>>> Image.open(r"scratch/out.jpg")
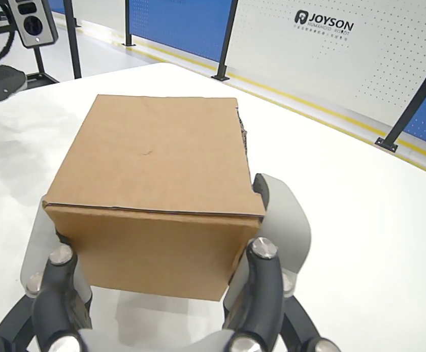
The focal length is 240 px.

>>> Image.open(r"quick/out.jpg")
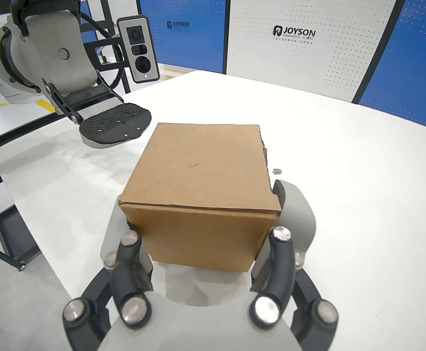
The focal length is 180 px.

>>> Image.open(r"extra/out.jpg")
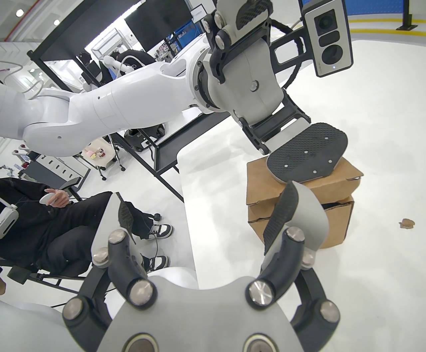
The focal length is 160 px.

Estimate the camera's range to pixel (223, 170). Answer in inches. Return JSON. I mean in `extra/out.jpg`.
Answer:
{"result_in": 12.9}
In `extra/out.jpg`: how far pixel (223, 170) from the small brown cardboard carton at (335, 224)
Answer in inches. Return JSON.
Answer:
{"result_in": 8.3}
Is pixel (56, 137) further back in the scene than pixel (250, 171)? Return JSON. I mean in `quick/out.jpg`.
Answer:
{"result": true}
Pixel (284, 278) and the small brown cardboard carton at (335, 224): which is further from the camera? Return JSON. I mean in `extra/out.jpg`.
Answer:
{"result": "small brown cardboard carton at (335, 224)"}
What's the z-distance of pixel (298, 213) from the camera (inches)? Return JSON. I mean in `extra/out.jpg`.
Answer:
{"result_in": 3.0}
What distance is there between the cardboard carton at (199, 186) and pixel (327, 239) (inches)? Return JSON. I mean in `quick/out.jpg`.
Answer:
{"result_in": 6.0}
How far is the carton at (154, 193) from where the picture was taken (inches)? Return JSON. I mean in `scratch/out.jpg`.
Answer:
{"result_in": 3.5}
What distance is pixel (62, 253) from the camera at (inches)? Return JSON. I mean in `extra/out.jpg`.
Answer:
{"result_in": 23.8}
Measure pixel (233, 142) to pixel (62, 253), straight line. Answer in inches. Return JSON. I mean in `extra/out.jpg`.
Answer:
{"result_in": 30.6}
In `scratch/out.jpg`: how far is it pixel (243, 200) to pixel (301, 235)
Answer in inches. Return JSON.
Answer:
{"result_in": 0.9}
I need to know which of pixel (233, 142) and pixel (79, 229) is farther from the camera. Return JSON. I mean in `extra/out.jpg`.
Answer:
{"result": "pixel (79, 229)"}
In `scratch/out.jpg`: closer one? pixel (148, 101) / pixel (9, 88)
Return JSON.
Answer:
{"result": "pixel (148, 101)"}
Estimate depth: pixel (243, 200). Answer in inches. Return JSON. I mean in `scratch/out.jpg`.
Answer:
{"result_in": 3.6}
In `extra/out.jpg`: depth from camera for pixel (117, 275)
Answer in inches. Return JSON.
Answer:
{"result_in": 2.5}
